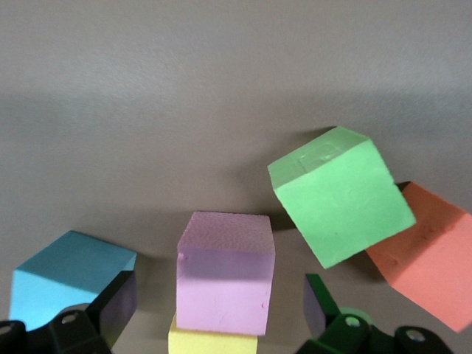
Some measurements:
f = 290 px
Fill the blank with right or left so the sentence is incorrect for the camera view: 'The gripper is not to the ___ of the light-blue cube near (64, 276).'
right
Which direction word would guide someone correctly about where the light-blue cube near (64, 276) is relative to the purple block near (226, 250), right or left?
left
